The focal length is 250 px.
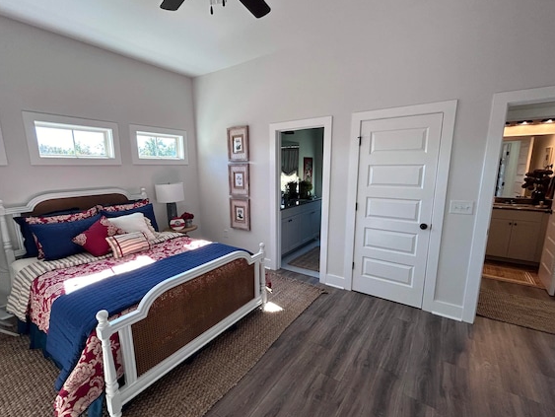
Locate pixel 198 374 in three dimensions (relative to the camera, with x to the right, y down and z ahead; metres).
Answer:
(-0.60, 1.26, 1.86)

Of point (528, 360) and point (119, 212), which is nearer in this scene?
point (528, 360)

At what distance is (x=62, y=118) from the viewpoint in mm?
2768

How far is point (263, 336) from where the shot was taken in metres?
2.30

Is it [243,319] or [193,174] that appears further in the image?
[193,174]

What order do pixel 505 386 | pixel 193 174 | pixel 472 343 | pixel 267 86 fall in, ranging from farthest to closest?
pixel 193 174 → pixel 267 86 → pixel 472 343 → pixel 505 386

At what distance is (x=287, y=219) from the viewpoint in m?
4.20

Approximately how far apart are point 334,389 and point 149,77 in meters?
4.22

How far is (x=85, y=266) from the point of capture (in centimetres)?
220

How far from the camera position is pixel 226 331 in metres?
2.36

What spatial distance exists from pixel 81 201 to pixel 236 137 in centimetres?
215

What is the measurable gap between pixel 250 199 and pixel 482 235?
271 centimetres

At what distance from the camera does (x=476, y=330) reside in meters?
2.47

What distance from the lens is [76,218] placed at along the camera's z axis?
2645 millimetres

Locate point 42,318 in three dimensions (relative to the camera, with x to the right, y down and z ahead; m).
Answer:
(-1.75, 0.82, 1.78)

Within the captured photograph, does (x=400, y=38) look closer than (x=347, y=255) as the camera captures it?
Yes

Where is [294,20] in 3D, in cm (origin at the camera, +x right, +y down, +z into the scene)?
(15, -185, 256)

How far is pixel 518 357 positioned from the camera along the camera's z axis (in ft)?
7.01

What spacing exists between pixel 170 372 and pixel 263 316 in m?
1.01

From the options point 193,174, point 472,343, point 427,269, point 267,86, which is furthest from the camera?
point 193,174

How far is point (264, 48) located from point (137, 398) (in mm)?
3674

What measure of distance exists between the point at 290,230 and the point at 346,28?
279 centimetres

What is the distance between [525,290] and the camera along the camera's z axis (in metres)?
3.23
